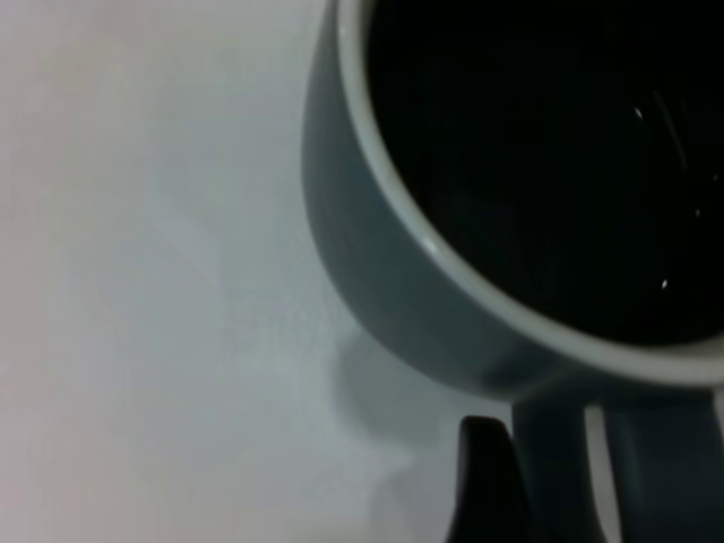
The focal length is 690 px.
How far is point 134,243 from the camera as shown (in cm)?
18.5

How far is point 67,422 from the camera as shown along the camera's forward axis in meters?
0.180

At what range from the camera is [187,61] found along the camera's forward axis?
19.1cm

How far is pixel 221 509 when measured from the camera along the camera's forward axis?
0.180 meters

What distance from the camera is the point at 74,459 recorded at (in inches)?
7.04

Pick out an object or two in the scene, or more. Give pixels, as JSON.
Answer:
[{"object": "handle", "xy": [559, 475]}, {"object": "cup", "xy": [396, 283]}]

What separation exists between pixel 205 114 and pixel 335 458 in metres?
0.100

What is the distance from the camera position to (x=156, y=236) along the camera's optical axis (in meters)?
0.186

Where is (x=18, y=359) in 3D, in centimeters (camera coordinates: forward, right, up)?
(18.0, -8.8, -2.1)

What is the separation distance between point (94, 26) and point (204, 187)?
2.11 inches

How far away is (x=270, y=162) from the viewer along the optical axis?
0.622ft

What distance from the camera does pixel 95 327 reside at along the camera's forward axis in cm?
18.2

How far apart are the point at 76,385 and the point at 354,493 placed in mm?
78

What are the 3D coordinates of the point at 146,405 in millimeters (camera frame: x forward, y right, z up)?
(181, -55, -34)

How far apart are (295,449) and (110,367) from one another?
53 mm
